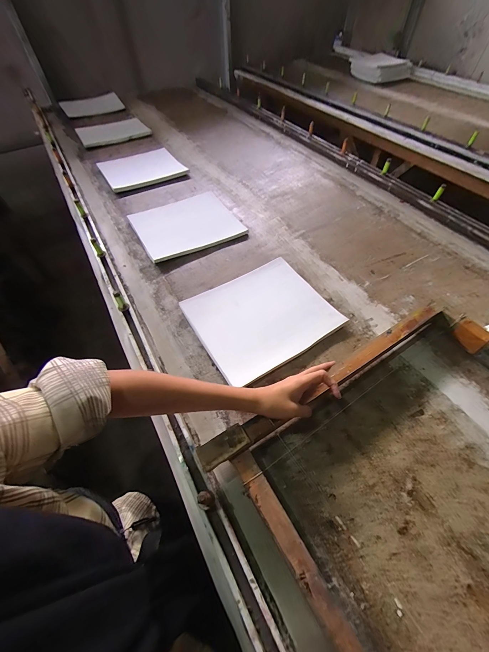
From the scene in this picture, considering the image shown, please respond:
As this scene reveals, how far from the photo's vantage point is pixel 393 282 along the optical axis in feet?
2.058

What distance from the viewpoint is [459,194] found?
1.012 m

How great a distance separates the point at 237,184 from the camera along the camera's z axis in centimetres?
90.7

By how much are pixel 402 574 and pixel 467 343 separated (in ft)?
1.271

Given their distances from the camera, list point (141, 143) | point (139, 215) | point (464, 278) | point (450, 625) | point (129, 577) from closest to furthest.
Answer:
point (129, 577) < point (450, 625) < point (464, 278) < point (139, 215) < point (141, 143)

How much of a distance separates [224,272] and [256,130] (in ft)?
3.057

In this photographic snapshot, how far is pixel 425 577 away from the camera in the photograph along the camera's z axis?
0.327 m

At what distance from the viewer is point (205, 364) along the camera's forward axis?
1.647ft

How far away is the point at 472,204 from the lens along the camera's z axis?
100.5cm

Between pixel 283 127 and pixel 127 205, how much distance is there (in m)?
0.798

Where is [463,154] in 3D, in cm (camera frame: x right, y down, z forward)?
(81.1, -63.6, 97.1)

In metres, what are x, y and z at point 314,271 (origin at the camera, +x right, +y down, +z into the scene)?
(0.175, -0.136, 0.651)

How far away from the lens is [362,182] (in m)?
0.910

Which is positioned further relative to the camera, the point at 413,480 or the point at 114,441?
the point at 114,441

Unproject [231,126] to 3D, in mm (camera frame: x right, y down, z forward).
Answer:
(-63, -933, 1229)

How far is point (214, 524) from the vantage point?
34.5 cm

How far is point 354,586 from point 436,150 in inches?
53.03

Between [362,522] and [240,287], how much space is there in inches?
18.26

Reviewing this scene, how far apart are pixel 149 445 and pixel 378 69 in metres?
2.434

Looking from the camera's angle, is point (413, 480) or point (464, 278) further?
point (464, 278)

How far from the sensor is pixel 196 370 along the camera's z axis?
0.495 metres

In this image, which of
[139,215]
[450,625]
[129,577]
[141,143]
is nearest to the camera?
[129,577]

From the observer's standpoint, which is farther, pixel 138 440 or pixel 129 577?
pixel 138 440
